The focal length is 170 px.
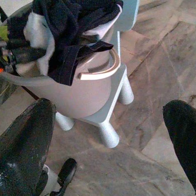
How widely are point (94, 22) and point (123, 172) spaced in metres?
0.67

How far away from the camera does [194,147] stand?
0.07m

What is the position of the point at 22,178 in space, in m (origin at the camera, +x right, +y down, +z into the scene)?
(-0.028, 0.031, 0.063)

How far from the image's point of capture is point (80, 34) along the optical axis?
1.088 ft

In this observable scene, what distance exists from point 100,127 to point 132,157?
0.28 metres

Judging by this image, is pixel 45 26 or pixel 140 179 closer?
pixel 45 26

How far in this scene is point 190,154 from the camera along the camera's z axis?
7.6 cm

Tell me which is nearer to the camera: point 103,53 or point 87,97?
point 103,53

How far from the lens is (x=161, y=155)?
0.78 metres

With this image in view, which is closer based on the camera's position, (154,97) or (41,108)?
(41,108)

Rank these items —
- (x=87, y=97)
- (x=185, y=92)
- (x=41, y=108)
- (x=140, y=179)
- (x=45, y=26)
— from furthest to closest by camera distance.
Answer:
(x=185, y=92)
(x=140, y=179)
(x=87, y=97)
(x=45, y=26)
(x=41, y=108)

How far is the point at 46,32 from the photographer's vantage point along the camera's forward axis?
33.0 centimetres

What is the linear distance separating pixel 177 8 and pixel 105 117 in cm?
110.5

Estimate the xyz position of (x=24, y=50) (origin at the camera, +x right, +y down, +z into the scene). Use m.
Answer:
(-0.144, -0.094, 0.324)

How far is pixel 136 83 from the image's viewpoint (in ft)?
3.21

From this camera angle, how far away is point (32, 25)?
323 mm

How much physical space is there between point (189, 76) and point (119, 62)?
70.2 centimetres

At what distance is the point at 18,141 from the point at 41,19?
1.041ft

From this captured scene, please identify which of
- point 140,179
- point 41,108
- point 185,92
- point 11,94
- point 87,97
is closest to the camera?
point 41,108

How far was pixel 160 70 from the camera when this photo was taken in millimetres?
992

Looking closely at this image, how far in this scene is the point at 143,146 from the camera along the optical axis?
31.80 inches

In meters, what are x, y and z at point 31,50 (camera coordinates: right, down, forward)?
(-0.134, -0.097, 0.331)

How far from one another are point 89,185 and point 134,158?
244 millimetres
